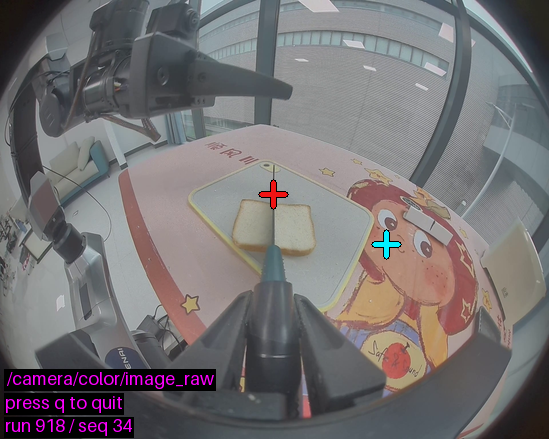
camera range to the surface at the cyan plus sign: 19 cm
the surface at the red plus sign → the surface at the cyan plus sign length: 19 cm
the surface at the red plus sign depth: 23 cm
